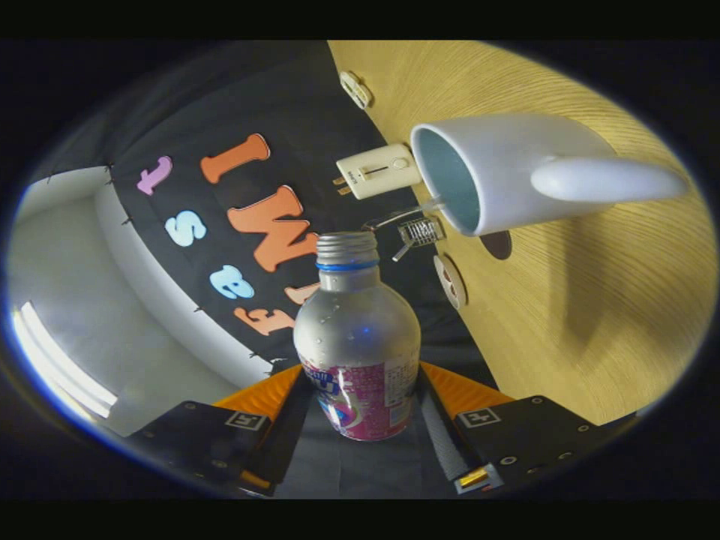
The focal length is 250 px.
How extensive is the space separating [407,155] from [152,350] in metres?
2.290

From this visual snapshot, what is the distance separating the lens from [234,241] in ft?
3.321

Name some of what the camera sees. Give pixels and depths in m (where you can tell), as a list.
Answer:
- juice bottle (358, 337): 0.097 m
- wooden table (604, 300)
- white cup (507, 172)

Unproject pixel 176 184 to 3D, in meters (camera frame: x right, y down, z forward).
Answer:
(-0.780, -0.436, 0.774)

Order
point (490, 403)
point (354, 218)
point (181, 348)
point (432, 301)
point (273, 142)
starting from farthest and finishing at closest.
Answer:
1. point (181, 348)
2. point (432, 301)
3. point (354, 218)
4. point (273, 142)
5. point (490, 403)

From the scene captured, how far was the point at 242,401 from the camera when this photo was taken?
8.7 cm

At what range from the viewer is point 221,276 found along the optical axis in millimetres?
1149

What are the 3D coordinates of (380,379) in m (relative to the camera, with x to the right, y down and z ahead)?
(0.010, 0.056, 0.100)

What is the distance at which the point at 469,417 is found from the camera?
69 mm

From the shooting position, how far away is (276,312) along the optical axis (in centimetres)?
135.8

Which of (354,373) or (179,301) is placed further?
(179,301)

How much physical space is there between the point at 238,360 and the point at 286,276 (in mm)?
1332

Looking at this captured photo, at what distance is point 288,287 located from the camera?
1235 millimetres

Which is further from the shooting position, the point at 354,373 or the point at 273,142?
the point at 273,142

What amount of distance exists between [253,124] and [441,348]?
1.618 meters

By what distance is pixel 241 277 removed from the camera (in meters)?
1.167

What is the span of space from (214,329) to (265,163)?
1475mm

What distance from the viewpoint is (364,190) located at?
55.8 cm
